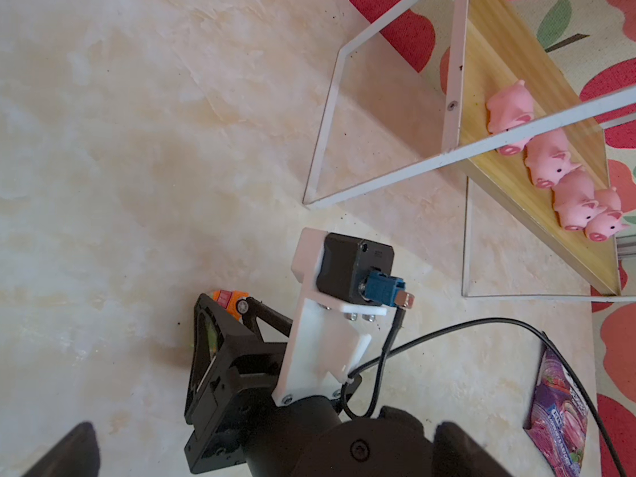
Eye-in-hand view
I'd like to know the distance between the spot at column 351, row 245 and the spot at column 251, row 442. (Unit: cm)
about 11.5 centimeters
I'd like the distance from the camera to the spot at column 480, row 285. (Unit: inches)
about 23.2 inches
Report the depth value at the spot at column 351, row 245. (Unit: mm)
about 201 millimeters
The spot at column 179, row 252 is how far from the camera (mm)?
about 295 millimeters
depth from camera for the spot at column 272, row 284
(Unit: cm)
about 35.0 centimeters
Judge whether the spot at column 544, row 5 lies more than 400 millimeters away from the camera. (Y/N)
Y
